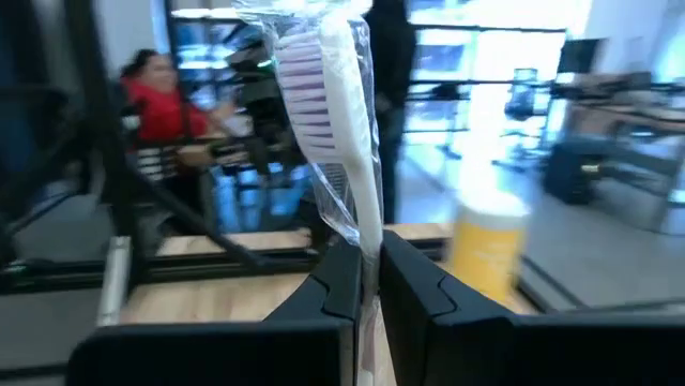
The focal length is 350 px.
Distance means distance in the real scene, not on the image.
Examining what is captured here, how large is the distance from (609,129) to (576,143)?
1.403 ft

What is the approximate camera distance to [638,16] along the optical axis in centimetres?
365.2

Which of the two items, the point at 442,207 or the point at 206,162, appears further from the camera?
the point at 442,207

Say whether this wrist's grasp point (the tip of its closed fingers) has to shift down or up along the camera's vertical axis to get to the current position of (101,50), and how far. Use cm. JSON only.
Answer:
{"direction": "up", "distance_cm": 22.5}

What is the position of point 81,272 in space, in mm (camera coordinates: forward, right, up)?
(663, -497, -160)

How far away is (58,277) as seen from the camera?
0.648 metres

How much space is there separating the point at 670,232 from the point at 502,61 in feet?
8.407

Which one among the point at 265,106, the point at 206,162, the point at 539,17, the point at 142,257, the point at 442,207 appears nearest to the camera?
the point at 265,106

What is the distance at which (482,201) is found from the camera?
526 millimetres

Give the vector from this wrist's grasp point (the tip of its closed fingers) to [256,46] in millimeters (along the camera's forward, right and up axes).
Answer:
(344, -121, 205)

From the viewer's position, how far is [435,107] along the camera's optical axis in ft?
14.590

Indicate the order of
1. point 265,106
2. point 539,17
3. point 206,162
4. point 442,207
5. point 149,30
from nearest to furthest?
point 265,106 → point 206,162 → point 442,207 → point 149,30 → point 539,17

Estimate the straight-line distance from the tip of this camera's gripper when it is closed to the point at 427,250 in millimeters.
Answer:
678

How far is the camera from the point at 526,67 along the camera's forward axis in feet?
13.926

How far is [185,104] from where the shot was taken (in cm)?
163.7

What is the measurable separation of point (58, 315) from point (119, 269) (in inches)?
4.52

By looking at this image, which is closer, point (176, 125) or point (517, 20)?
point (176, 125)

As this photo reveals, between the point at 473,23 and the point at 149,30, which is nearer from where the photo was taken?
the point at 149,30

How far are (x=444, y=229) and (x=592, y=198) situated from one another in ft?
9.511

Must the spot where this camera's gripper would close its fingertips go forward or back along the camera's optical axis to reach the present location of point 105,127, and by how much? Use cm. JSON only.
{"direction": "forward", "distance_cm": 43.9}

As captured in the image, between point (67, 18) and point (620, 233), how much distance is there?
10.669ft

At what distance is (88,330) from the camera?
0.542 m

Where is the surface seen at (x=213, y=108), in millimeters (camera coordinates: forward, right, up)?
(1765, -645, 409)

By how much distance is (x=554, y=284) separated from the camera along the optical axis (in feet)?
6.497

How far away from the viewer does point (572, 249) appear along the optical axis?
2.330 m

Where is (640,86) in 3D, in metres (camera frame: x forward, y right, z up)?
(2.944, 2.563, 0.879)

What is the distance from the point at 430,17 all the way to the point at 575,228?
289.4 cm
